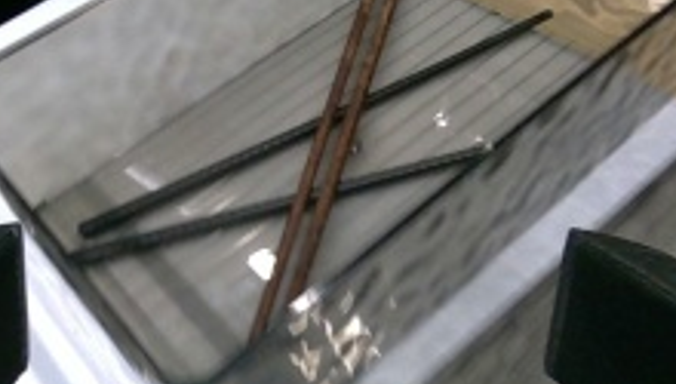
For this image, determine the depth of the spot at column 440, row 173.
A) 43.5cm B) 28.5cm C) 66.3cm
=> B
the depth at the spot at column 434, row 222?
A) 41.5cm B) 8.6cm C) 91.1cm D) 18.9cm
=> D
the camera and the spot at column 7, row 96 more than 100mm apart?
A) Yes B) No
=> A
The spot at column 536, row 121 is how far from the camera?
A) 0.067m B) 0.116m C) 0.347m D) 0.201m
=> D
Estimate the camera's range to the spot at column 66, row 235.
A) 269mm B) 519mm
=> A
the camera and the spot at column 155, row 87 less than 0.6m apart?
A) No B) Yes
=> B
